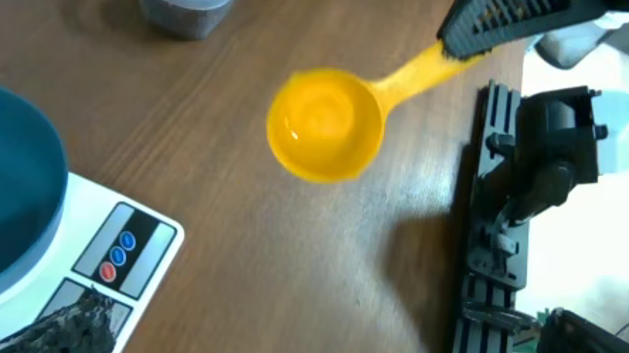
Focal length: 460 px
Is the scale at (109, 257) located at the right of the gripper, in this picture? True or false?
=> False
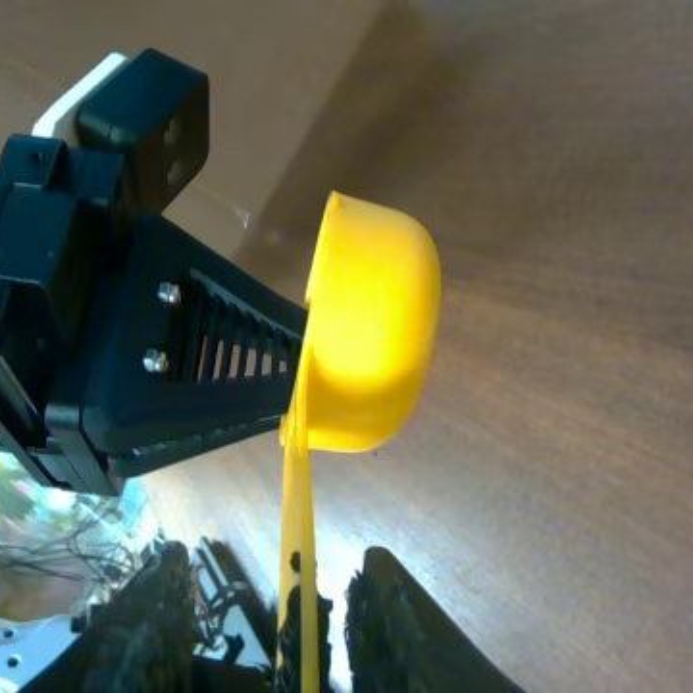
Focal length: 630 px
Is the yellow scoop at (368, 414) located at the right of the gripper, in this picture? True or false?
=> True
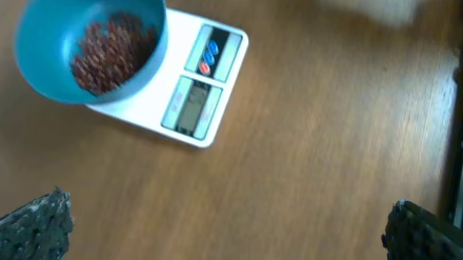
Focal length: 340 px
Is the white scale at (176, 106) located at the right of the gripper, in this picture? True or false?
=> False
